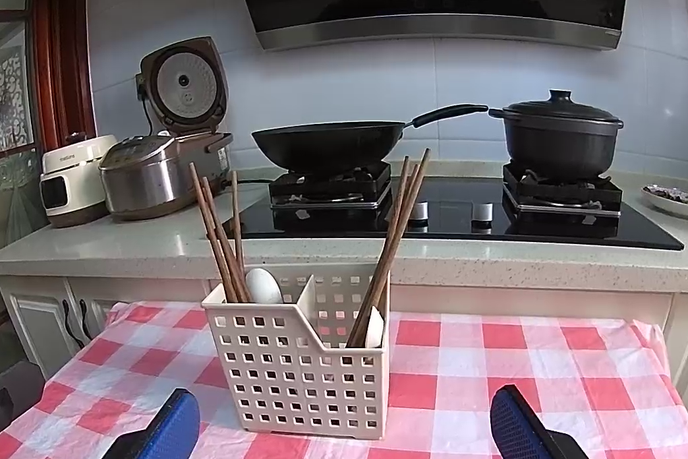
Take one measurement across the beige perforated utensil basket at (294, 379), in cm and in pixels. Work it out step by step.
Real size ≈ 16.0 cm
Edges: (296, 266), (296, 432)
Apparent size = 432 − 266 = 166 px
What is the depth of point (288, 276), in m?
0.39
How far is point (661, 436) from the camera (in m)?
0.30
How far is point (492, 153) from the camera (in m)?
0.99
